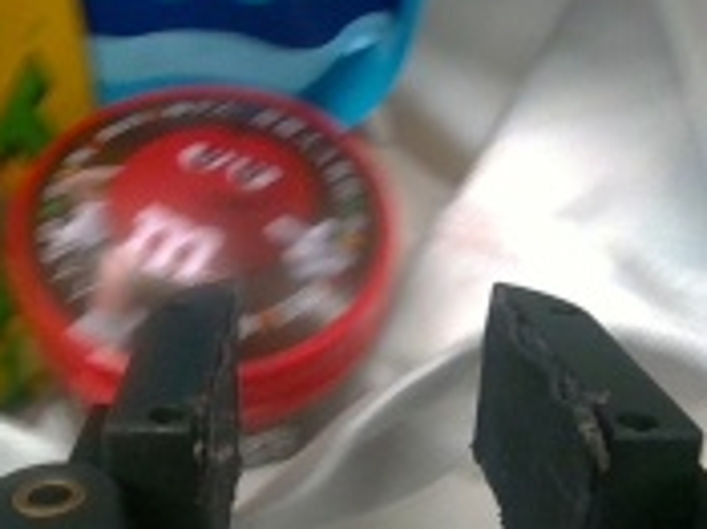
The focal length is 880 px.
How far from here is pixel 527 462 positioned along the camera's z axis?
86 mm

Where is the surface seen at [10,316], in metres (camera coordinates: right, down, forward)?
(-0.069, 0.011, 0.171)

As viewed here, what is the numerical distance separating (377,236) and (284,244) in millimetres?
16

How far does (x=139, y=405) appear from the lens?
74mm

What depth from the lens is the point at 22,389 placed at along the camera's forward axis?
186 millimetres

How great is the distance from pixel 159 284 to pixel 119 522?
75 mm

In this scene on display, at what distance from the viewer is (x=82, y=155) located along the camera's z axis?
151 millimetres

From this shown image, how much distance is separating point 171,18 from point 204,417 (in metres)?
0.103

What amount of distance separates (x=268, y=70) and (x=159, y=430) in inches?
4.34

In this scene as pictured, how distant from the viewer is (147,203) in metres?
0.144

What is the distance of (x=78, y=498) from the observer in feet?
0.216

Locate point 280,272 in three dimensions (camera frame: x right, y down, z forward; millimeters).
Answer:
(-12, 1, 139)

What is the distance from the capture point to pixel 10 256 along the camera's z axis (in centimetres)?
13.8

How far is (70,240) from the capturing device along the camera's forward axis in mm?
139

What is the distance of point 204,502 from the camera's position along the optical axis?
0.238 ft

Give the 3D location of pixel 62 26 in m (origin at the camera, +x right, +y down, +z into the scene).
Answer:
(-0.051, -0.042, 0.153)

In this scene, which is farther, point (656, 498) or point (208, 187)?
point (208, 187)

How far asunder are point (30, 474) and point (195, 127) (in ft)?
0.321

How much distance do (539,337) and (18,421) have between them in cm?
13.9
